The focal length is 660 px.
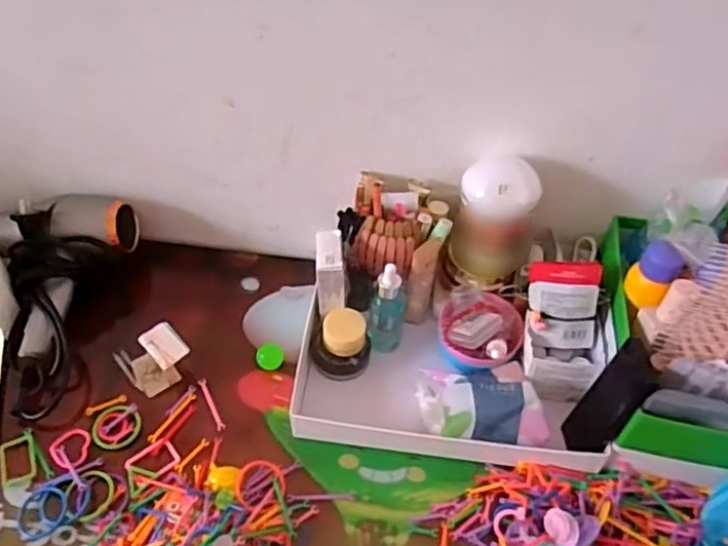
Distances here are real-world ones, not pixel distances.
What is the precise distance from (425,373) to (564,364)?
0.445ft

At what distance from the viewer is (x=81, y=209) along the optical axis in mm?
723

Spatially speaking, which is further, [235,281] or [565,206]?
[235,281]

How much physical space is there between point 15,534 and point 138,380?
17.2 centimetres

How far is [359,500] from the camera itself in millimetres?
624

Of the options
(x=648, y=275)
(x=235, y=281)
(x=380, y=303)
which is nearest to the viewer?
(x=648, y=275)

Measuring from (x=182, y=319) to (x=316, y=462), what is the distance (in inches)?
9.39

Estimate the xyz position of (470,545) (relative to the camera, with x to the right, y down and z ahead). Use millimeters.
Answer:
(95, 243, 595)

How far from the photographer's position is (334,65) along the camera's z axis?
2.006 ft

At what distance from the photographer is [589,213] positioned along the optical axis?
27.97 inches

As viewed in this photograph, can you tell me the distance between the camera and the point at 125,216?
0.747m

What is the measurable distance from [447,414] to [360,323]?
12.6 centimetres

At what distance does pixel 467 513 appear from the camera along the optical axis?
0.613 metres

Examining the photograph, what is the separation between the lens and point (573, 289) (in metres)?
0.644

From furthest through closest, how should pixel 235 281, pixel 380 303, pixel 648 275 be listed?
pixel 235 281
pixel 380 303
pixel 648 275

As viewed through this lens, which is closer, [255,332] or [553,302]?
[553,302]

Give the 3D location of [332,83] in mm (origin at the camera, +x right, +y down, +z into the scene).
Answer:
(-30, -178, 620)

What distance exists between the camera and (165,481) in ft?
2.023

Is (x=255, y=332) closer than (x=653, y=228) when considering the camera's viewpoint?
No

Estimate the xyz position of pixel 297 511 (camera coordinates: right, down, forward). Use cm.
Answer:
(-6.2, 22.0, 60.8)

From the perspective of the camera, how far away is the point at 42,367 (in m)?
0.666

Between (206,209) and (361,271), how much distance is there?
23.5 centimetres

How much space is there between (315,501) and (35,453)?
27.6cm
